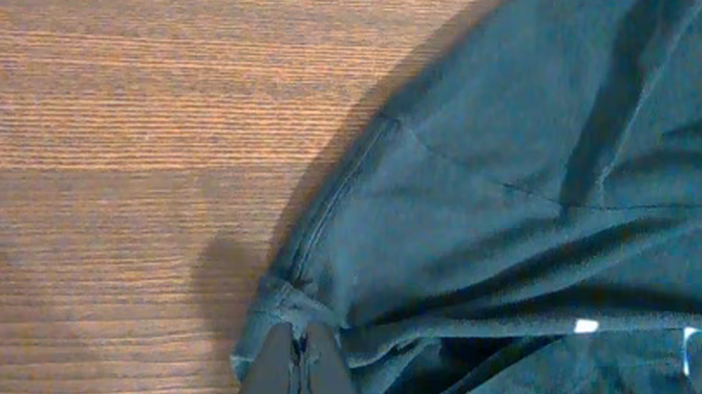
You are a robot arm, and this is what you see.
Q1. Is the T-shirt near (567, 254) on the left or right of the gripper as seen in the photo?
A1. Right.

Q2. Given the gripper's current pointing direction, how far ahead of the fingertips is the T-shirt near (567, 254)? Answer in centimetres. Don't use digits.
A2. Seventeen centimetres.

